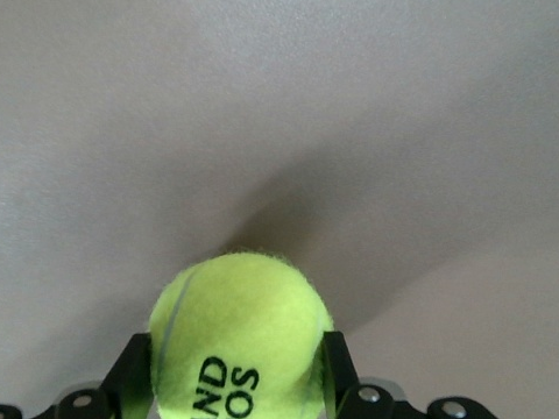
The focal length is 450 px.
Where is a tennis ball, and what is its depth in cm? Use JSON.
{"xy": [239, 322], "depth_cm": 13.4}
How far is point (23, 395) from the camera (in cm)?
20.7
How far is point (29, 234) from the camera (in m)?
0.188
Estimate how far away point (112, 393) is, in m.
0.119
